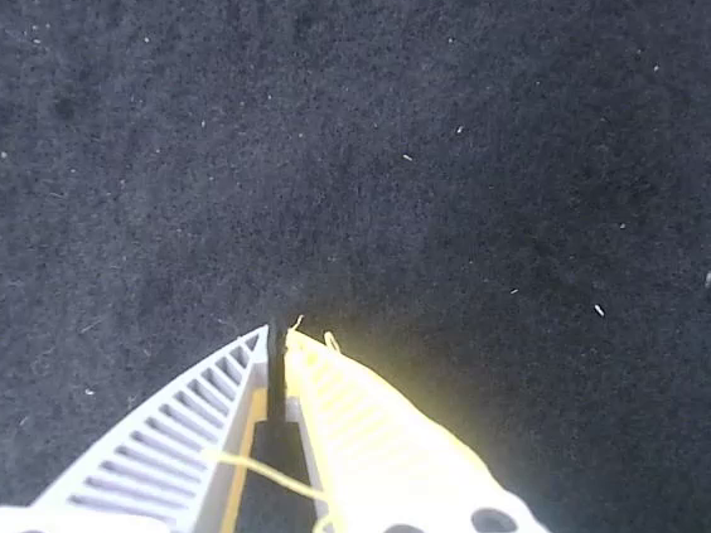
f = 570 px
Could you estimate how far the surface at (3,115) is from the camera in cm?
14.4

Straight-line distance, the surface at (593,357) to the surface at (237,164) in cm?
9.9

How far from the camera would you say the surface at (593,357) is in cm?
14.0

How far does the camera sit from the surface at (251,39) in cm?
14.5

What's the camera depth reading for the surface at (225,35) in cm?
14.5

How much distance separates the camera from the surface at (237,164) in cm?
14.4

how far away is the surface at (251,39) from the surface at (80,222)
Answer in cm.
6.4

